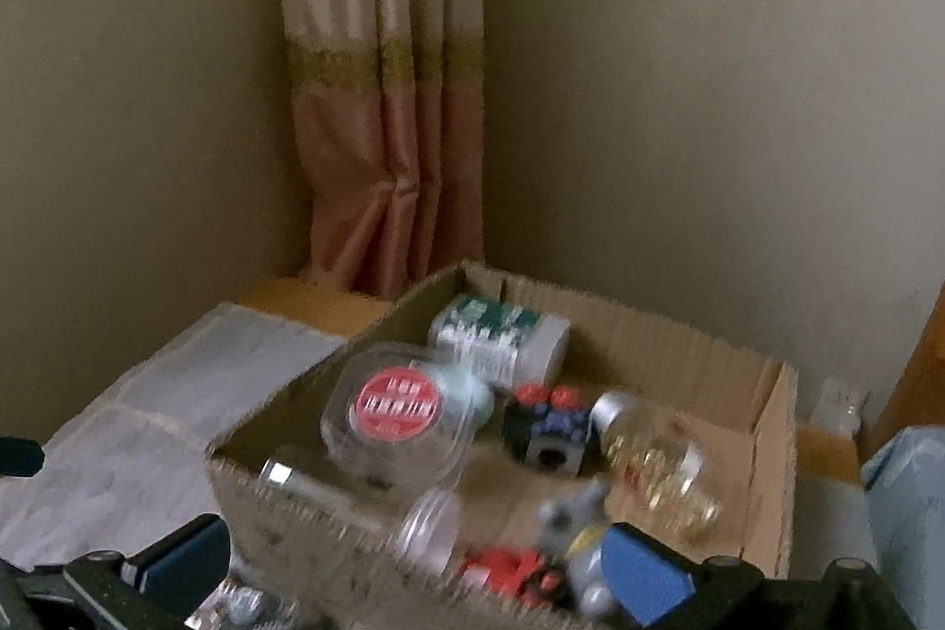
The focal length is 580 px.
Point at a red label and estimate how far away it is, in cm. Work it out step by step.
Location: (400, 401)
Endpoints: (353, 404), (440, 404)
Span in the image = 440 - 353 = 87 px
True span: about 4.5 cm
Distance from the camera = focal length * true span / span in the image = 580 * 4.5 / 87 = 30.0 cm
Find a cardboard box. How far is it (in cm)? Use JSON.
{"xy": [452, 625], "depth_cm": 21.3}
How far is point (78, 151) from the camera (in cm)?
47.9
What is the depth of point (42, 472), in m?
0.325
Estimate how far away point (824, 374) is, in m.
0.781
